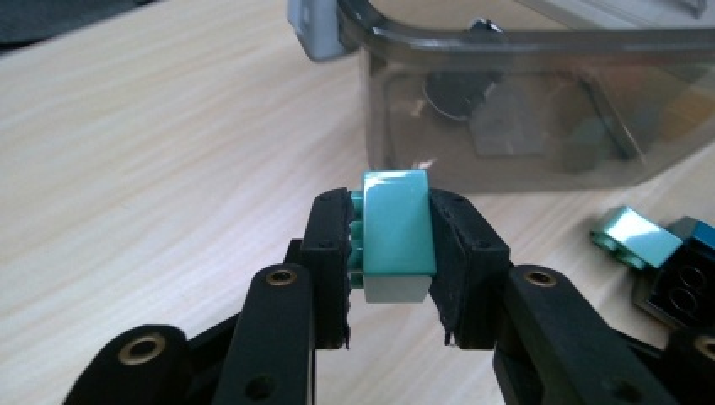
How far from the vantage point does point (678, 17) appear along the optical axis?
0.33m

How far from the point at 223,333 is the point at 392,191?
59 mm

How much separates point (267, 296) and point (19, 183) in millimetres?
277

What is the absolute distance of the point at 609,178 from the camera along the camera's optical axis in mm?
232

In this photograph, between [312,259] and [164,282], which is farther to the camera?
[164,282]

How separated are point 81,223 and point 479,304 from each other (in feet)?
0.82

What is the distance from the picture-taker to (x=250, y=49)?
0.32 metres

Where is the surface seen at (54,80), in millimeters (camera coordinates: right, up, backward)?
(-244, 99, -293)

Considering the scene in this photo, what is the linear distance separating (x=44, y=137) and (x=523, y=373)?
1.093 ft

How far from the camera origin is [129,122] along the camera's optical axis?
27.2 cm

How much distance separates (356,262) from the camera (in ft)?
0.32

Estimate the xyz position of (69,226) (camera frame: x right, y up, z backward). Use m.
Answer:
(-0.181, -0.015, -0.228)

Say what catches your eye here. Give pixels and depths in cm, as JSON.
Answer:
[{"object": "teal brick", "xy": [397, 223], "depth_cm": 9.8}]

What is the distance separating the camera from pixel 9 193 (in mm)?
240

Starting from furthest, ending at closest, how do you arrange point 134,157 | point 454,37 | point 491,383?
point 134,157 > point 491,383 > point 454,37

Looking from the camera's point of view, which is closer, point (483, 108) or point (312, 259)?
point (312, 259)

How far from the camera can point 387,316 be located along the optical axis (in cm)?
20.5

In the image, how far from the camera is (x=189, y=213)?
9.24 inches
